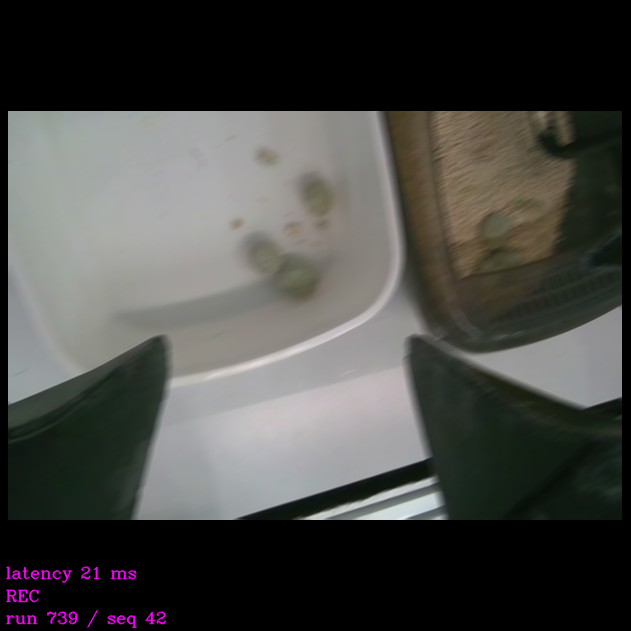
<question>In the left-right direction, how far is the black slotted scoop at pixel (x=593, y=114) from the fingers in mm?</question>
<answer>308 mm right</answer>
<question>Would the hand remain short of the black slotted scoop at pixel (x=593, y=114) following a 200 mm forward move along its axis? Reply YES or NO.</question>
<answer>YES</answer>
